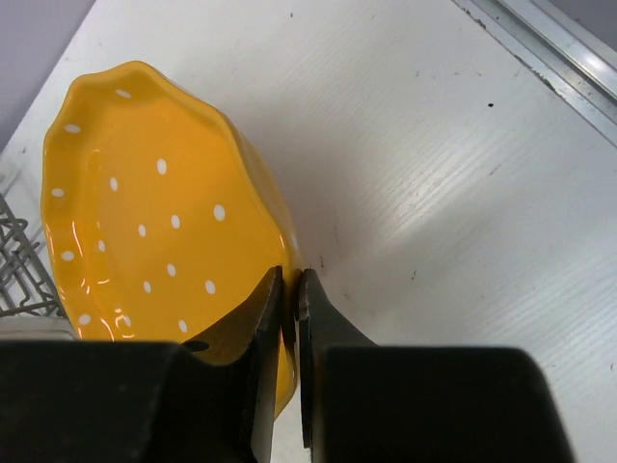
Range to pixel (x=568, y=81) in m? No need to be exact. Tell me briefly.
About 0.20 m.

Calculate the distance from pixel (x=388, y=274) to pixel (x=410, y=409). Answer in m. No need to be exact. Answer in a sentence.
My estimate is 0.21 m.

hey which is further back, pixel (x=561, y=194) or pixel (x=2, y=242)
Tell me briefly.
Probably pixel (x=2, y=242).

Give the 3D distance separating pixel (x=561, y=194) and pixel (x=568, y=54). Answer in m. No need to be exact. Tell me briefly.
Around 0.08 m.

Give me the difference in range between pixel (x=253, y=111) and pixel (x=568, y=54), the first being farther. Answer in m. No need to be exact. Tell me briefly.
About 0.06 m.

Tell me the distance from the viewpoint to pixel (x=410, y=409). Answer in m. No need to be exact. Answer in a sentence.
That's 0.03 m.

